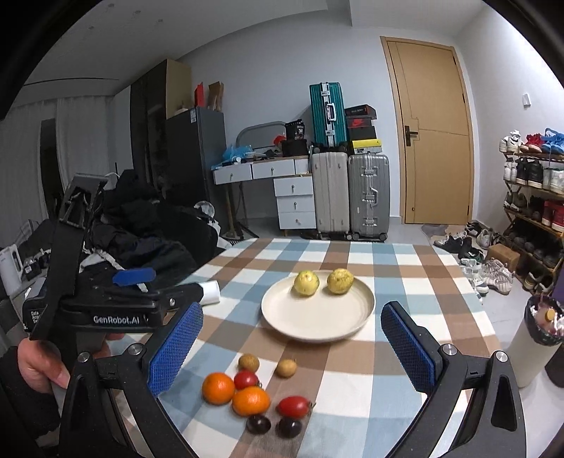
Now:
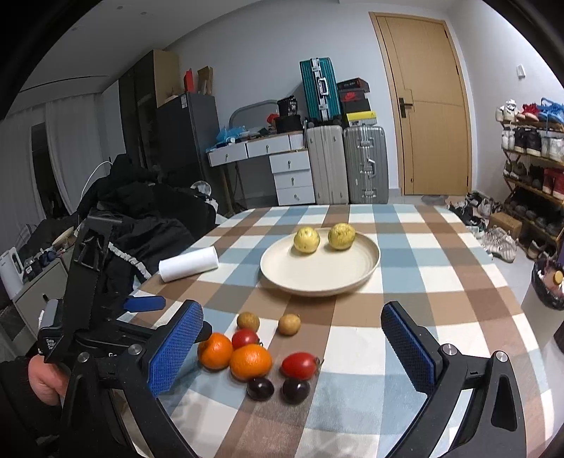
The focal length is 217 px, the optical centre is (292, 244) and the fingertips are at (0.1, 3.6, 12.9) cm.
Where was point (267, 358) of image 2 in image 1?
[265, 400]
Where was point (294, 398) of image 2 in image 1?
[288, 434]
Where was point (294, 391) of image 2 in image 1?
[288, 428]
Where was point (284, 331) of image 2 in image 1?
[282, 373]
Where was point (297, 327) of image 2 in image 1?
[294, 371]
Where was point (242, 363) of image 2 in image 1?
[244, 403]
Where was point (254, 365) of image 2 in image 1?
[254, 405]
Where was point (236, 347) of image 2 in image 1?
[238, 388]
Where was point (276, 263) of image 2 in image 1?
[276, 305]
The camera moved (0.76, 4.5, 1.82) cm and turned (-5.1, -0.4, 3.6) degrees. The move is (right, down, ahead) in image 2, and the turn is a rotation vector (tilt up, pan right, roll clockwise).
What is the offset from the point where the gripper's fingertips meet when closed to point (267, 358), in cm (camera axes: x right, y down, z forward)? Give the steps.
Same point in image 1: (265, 400)
Lens distortion: too large to triangulate
Depth ≈ 19.0 cm
Right of the camera ≈ -2.5 cm
Down from the camera ≈ 11.1 cm
Offset = (right, down, depth) - fingertips = (-2.5, 11.1, 19.0) - (0.1, 3.6, 12.9) = (-2.6, 7.5, 6.1) cm
If I closed now, would that point be between the fingertips? no
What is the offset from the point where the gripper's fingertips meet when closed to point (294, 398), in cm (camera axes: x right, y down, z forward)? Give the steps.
Same point in image 1: (288, 434)
Lens distortion: too large to triangulate
Depth ≈ 15.7 cm
Right of the camera ≈ 0.2 cm
Down from the camera ≈ 13.7 cm
Offset = (right, down, depth) - fingertips = (0.2, 13.7, 15.7) - (0.1, 3.6, 12.9) = (0.1, 10.1, 2.8) cm
If I closed now, would that point be between the fingertips? no
